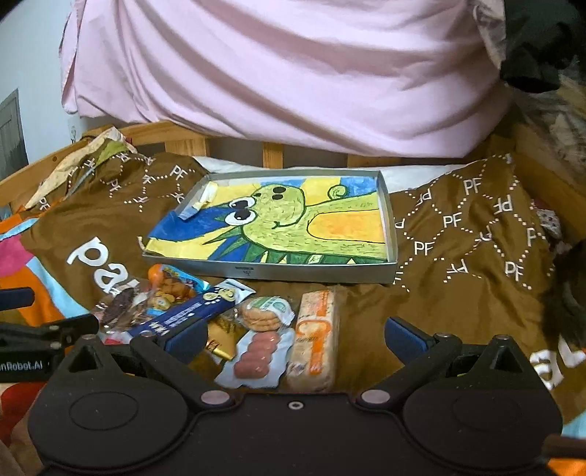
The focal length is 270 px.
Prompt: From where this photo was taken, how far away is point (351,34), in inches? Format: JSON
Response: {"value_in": 16.2}

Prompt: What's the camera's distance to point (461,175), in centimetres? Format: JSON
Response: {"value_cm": 39.0}

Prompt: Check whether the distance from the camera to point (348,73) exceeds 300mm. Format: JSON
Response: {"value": true}

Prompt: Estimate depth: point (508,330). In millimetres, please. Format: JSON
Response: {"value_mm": 233}

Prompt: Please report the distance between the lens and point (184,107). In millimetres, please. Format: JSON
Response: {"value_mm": 527}

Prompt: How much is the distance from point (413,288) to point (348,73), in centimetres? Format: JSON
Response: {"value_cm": 44.3}

